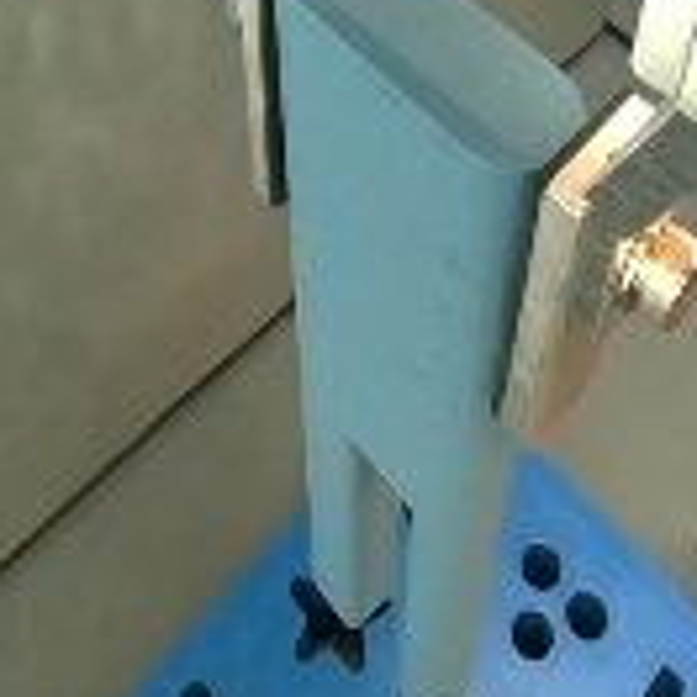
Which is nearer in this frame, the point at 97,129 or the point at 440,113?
the point at 440,113

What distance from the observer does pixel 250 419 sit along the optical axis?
1.584 ft

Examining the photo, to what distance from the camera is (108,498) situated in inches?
18.04

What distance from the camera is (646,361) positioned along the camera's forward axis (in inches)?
19.56

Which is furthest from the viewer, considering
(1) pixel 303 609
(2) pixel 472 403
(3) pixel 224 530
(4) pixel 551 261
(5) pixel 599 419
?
(5) pixel 599 419

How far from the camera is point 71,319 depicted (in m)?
0.449

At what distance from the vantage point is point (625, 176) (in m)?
0.106

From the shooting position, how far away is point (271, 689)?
1.157ft

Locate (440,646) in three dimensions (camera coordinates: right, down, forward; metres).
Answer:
(0.023, 0.056, 0.202)

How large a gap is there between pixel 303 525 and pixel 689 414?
0.783 ft

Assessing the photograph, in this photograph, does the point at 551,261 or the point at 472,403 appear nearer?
the point at 551,261

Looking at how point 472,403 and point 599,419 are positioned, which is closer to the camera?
point 472,403

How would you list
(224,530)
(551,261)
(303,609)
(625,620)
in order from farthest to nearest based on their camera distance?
(224,530) > (303,609) > (625,620) > (551,261)

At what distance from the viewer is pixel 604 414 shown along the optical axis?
479 mm

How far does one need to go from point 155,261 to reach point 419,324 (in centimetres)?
35.2

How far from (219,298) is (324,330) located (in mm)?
327

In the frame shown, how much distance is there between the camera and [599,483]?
17.98 inches

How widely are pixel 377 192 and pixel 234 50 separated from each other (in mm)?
380

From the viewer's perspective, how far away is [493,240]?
118 millimetres

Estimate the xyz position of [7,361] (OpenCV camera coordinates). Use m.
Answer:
(-0.178, 0.006, 0.433)

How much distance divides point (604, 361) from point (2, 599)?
35.5 centimetres

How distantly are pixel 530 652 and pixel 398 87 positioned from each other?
0.306 metres

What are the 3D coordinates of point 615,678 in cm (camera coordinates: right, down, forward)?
(11.6, 10.8, 35.1)
